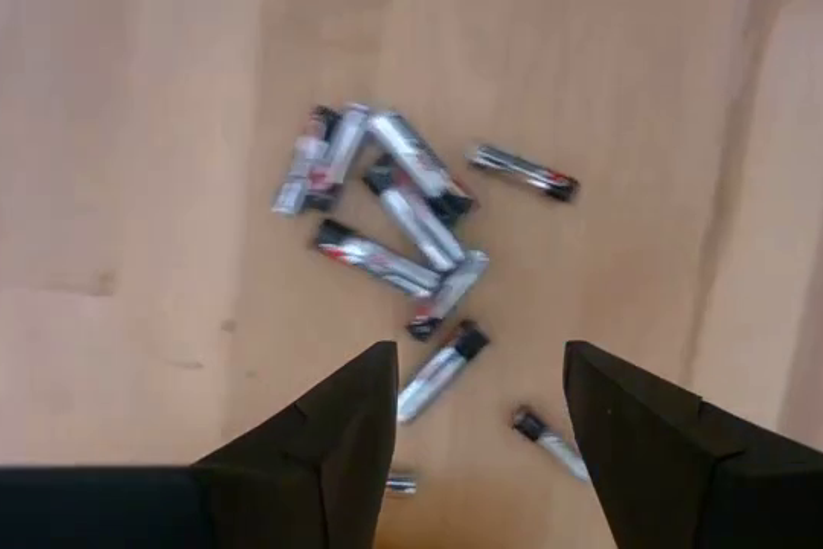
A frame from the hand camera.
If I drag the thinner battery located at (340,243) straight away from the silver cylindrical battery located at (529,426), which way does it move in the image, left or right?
Left
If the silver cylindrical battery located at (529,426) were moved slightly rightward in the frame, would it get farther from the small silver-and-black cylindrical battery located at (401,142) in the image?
Yes
